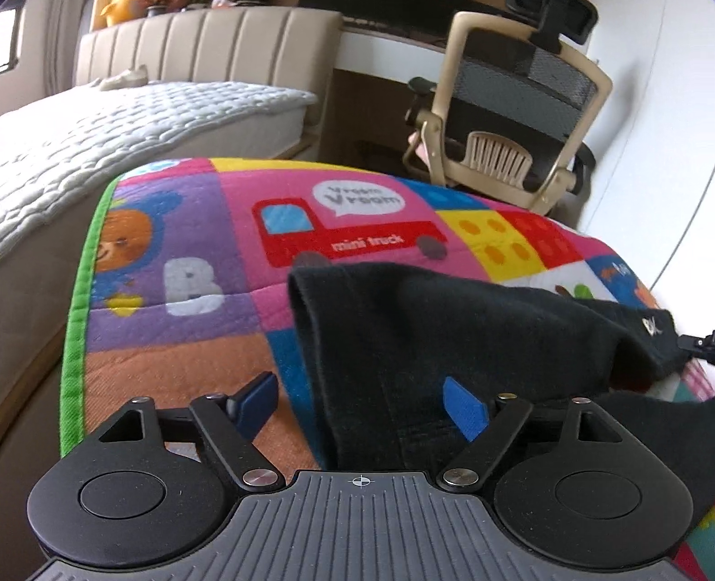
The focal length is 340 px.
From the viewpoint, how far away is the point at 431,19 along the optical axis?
108.7cm

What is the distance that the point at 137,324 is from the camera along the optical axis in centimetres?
15.4

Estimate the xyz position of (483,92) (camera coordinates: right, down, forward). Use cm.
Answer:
(33.7, -53.5, 76.5)

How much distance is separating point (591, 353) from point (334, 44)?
47.12 inches

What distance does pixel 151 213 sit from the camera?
223 millimetres

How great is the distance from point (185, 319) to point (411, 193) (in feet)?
0.849

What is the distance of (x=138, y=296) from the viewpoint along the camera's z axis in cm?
16.8

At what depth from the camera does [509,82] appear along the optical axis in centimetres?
71.3

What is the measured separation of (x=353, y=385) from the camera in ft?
0.476

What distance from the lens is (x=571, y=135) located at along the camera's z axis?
74.3 cm

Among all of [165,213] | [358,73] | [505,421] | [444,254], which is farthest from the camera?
[358,73]

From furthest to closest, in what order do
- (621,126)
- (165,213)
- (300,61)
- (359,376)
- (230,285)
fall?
(300,61), (621,126), (165,213), (230,285), (359,376)

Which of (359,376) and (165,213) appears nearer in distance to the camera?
(359,376)

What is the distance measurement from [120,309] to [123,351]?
30 millimetres

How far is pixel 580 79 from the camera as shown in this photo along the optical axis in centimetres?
60.0

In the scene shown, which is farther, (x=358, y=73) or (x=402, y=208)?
(x=358, y=73)

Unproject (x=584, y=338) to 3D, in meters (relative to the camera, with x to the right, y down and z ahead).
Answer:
(0.153, 0.032, 0.192)

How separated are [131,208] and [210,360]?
16.0 cm

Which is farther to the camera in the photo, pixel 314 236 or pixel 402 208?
pixel 402 208

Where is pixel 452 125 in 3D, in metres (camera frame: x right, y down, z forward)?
(0.264, -0.461, 0.850)

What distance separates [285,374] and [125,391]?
82mm

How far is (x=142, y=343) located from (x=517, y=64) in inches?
37.11

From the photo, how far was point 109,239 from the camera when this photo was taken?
19.2 cm
